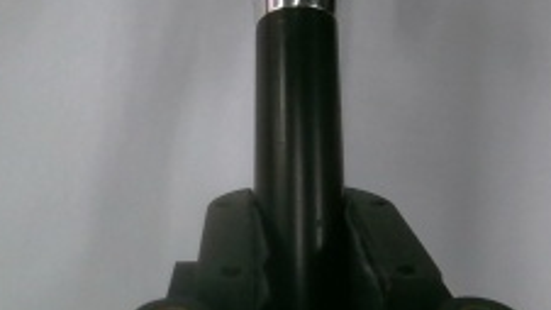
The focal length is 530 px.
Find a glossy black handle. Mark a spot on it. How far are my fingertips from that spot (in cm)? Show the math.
Where the fingertips would meet: at (292, 235), depth ≈ 11.4 cm
Glossy black handle: at (298, 179), depth ≈ 9.1 cm
Forward = object depth - fingertip depth = 9.1 - 11.4 = -2.3 cm
Right of the fingertips ≈ -0.1 cm
Down from the fingertips ≈ -1.1 cm
Distance = sqrt(forward^2 + right^2 + down^2) = sqrt((-2.3)^2 + (-0.1)^2 + (-1.1)^2) = 2.6 cm
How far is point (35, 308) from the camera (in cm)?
14.1
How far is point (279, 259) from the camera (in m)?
0.090
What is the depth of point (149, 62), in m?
0.164
